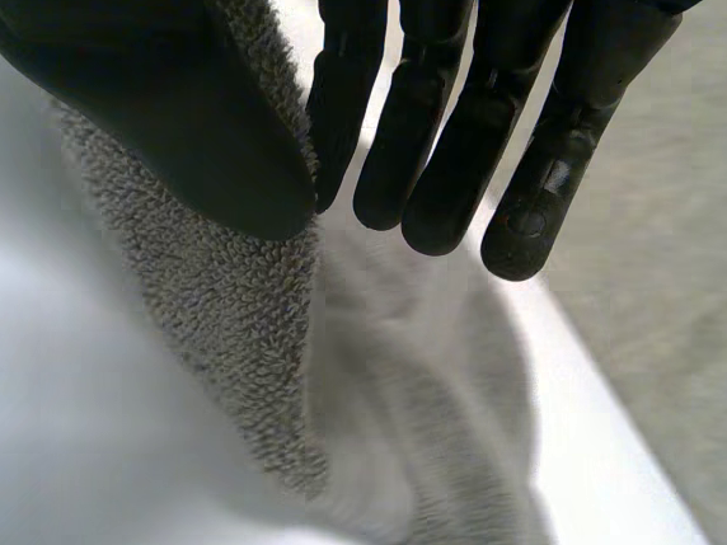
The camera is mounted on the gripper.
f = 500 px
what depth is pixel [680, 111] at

21.7 in.

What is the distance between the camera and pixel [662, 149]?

About 21.9 in.

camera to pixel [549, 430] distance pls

About 14.6 in.

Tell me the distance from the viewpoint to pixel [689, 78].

Depth: 21.8 in.

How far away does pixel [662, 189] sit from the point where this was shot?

Looks like 21.6 in.

